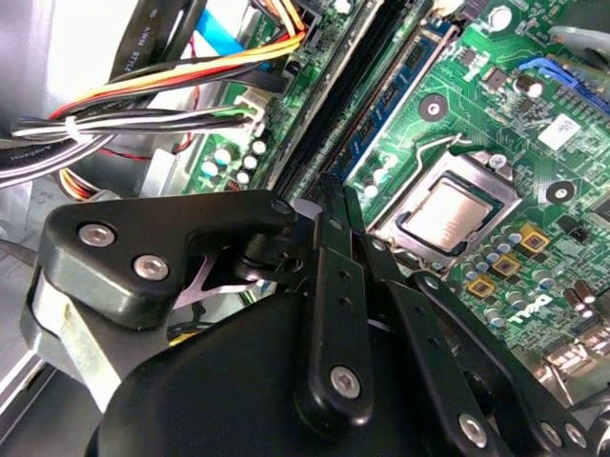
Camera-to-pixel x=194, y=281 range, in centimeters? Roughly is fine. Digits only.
10
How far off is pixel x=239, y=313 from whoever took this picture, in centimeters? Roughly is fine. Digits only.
8
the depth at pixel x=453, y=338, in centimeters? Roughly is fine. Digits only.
11
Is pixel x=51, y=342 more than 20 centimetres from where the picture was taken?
No
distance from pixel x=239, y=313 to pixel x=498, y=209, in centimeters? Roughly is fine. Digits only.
15
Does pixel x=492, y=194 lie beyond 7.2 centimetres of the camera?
Yes
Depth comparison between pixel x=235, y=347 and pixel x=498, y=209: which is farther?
pixel x=498, y=209
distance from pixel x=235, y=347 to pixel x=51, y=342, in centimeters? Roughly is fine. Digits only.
4
